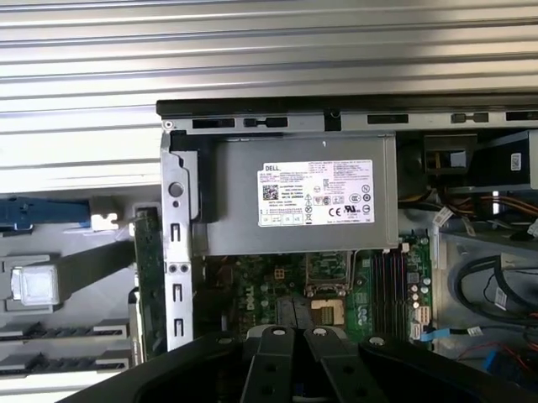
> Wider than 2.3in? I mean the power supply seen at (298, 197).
Yep.
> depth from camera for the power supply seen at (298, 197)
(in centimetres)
22.3
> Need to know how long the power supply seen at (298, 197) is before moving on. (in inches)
4.8
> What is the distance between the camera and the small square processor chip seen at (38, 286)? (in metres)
0.233
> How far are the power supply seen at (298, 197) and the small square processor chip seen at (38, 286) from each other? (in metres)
0.195
